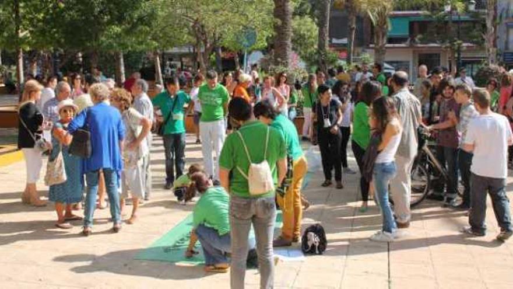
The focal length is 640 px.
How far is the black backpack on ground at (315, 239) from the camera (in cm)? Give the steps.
Endpoints: (314, 223), (314, 254)
Physical size ≈ 30.3 cm
Size in the image = 254 − 223 = 31 px
Depth = focal length × physical size ÷ size in the image = 640 × 30.3 ÷ 31 = 625.5 cm
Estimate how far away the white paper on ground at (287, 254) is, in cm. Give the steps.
Endpoints: (274, 254), (303, 254)
Physical size ≈ 28.4 cm
Size in the image = 303 − 274 = 29 px
Depth = focal length × physical size ÷ size in the image = 640 × 28.4 ÷ 29 = 626.8 cm
